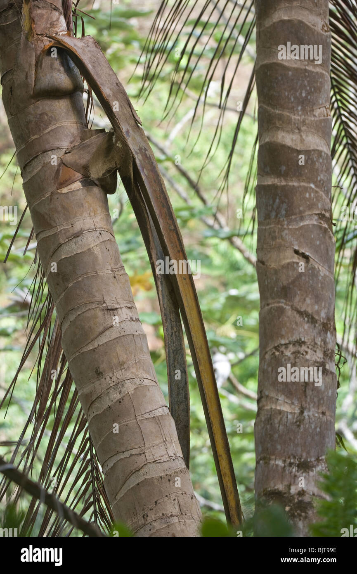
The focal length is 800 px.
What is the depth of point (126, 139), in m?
2.359
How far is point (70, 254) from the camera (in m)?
2.300
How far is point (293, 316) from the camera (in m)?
2.338
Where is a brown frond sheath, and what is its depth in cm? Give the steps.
Pixel: (166, 238)
Edge pixels: (91, 38), (239, 520)
Apparent size = sqrt((239 - 91)^2 + (520 - 38)^2) = 504 px
Actual size: about 150.0 cm
Depth = focal length * actual size / apparent size = 800 * 150.0 / 504 = 238.1 cm
